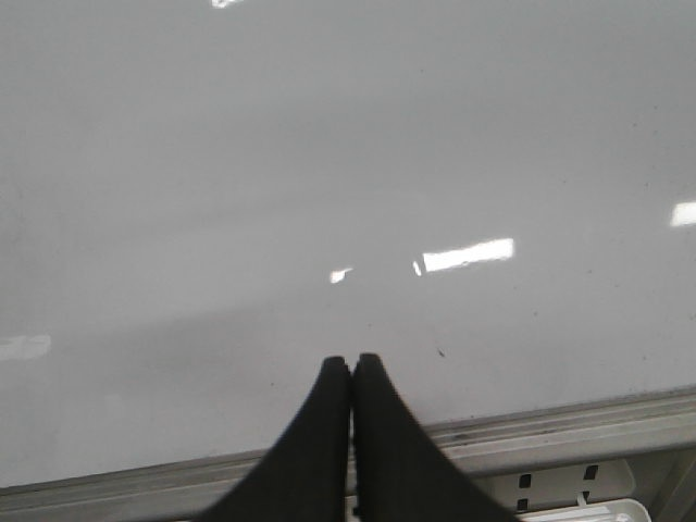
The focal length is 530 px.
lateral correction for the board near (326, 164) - 0.009 m left.
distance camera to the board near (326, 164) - 0.197 m.
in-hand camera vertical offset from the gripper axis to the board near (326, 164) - 0.031 m up.
